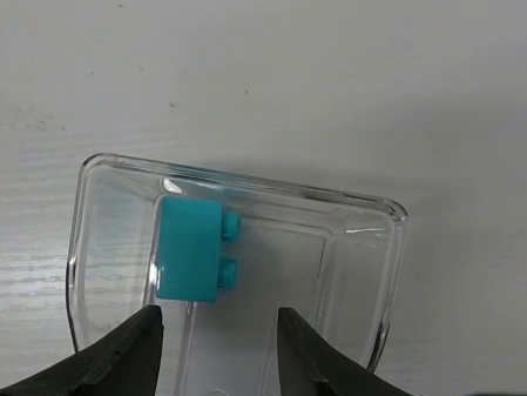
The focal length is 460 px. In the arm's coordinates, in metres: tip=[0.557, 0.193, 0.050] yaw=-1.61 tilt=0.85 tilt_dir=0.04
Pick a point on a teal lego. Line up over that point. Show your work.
Teal lego: pixel (190, 250)
Spot straight below the gripper: (227, 307)
Error right in the picture ≈ -0.008 m
Error up in the picture ≈ 0.022 m
Picture right, in the arm's axes = (cos(yaw), sin(yaw)) = (cos(-1.61), sin(-1.61)) = (-0.039, -0.999)
Picture up, in the arm's axes = (-sin(yaw), cos(yaw)) = (0.999, -0.039)
Move = error right × picture right + error up × picture up = -0.008 × (-0.039, -0.999) + 0.022 × (0.999, -0.039) = (0.022, 0.007) m
Target = tip + move = (0.557, 0.193) + (0.022, 0.007) = (0.579, 0.200) m
Length of the move = √(0.022² + 0.007²) = 0.023 m
Lined up before the move (within 0.02 m)? 0.023 ≥ 0.02, so no
